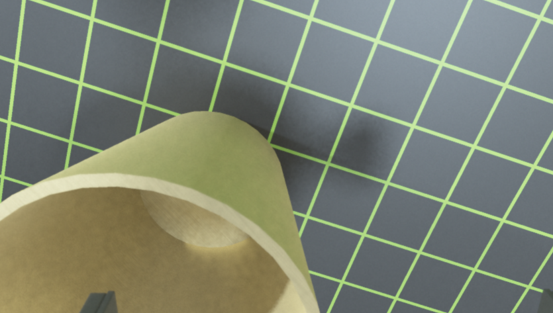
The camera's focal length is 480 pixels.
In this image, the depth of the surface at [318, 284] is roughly 22.0 centimeters.
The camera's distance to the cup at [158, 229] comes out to 20.7 centimeters.
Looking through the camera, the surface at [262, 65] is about 18.5 centimeters away.
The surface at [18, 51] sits 18.8 centimeters from the camera.
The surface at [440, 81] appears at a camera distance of 18.4 centimeters.
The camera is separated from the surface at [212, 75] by 18.8 centimeters.
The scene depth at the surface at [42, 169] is 20.7 centimeters.
